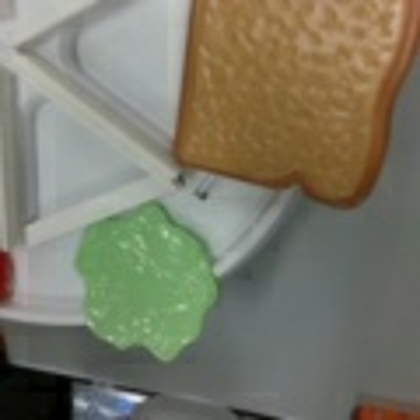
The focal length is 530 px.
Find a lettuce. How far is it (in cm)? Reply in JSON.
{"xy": [148, 281], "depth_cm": 24.9}
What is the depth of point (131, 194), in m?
0.237
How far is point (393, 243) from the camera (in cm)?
31.6
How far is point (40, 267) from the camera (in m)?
0.267
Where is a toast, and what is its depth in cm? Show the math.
Pixel: (292, 89)
Edge pixels: (183, 78), (391, 105)
Size in pixels = √((391 - 183)² + (105 - 78)²) = 210 px
Actual size ≈ 7.9 cm
Distance = focal length × actual size / size in pixels = 530 × 7.9 / 210 = 19.9 cm
